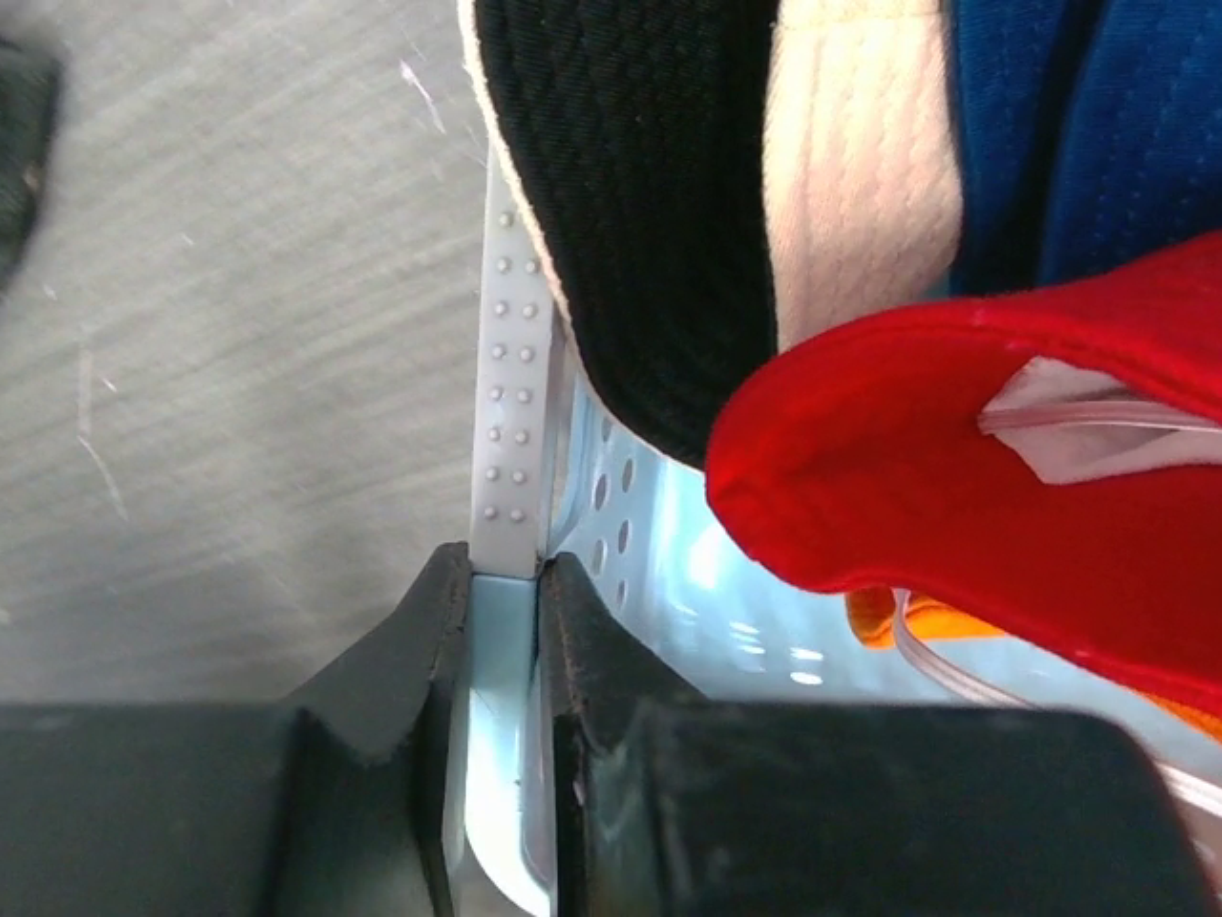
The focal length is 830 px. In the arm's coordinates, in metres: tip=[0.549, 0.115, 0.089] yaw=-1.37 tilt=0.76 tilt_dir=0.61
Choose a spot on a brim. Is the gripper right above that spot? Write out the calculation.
Brim: pixel (646, 249)
Where the gripper would land: (602, 489)
Gap right in the picture ~ 0.026 m
Gap up in the picture ~ 0.055 m
Picture right, in the arm's axes = (cos(yaw), sin(yaw)) = (cos(-1.37), sin(-1.37)) = (0.199, -0.980)
Picture up, in the arm's axes = (-sin(yaw), cos(yaw)) = (0.980, 0.199)
Move = gap right * picture right + gap up * picture up = 0.026 * (0.199, -0.980) + 0.055 * (0.980, 0.199) = (0.059, -0.015) m
Goal = tip + move = (0.549, 0.115) + (0.059, -0.015) = (0.608, 0.100) m
Distance to move = sqrt(0.059**2 + (-0.015)**2) = 0.061 m
Lined up (within 0.02 m)? 0.061 >= 0.02, so no
